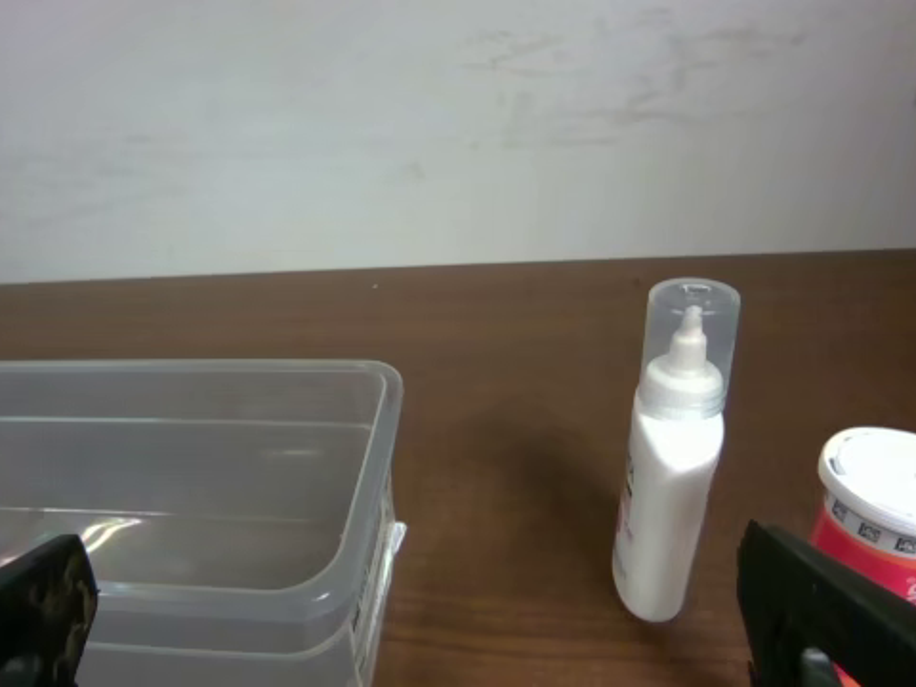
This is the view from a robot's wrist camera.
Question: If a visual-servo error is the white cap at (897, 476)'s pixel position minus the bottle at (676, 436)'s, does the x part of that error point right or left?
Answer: Right

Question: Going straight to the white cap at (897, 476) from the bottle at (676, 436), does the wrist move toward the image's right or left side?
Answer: Right

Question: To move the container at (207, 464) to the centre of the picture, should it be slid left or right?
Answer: Right

